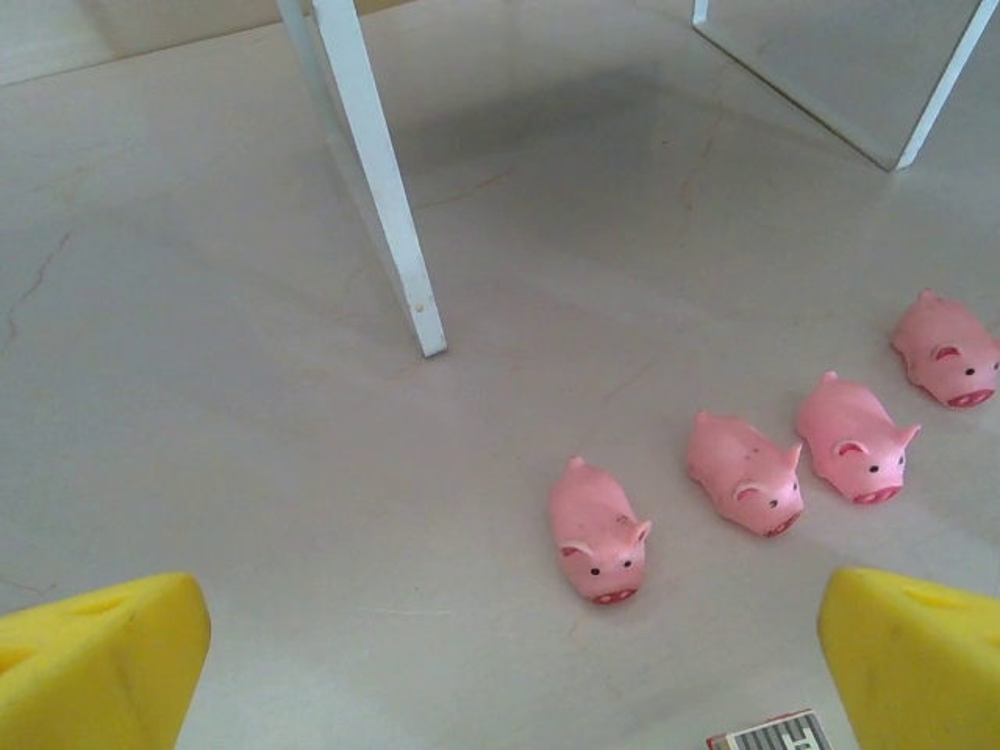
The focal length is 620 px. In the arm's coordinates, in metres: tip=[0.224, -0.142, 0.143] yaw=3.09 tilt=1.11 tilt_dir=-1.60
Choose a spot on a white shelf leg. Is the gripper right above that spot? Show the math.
White shelf leg: at (383, 172)
Spot straight below the gripper: (532, 732)
Offset right in the image ~ -0.045 m
Offset up in the image ~ 0.158 m
Image right, in the arm's axes = (cos(yaw), sin(yaw)) = (cos(3.09), sin(3.09)) = (-0.999, 0.052)
Image up, in the arm's axes = (-sin(yaw), cos(yaw)) = (-0.052, -0.999)
Move = offset right * image right + offset up * image up = -0.045 * (-0.999, 0.052) + 0.158 * (-0.052, -0.999) = (0.037, -0.160) m
Goal = tip + move = (0.224, -0.142) + (0.037, -0.160) = (0.261, -0.302) m
Length of the move = sqrt(0.037**2 + (-0.160)**2) = 0.164 m
Lined up (within 0.02 m)? 0.164 >= 0.02, so no
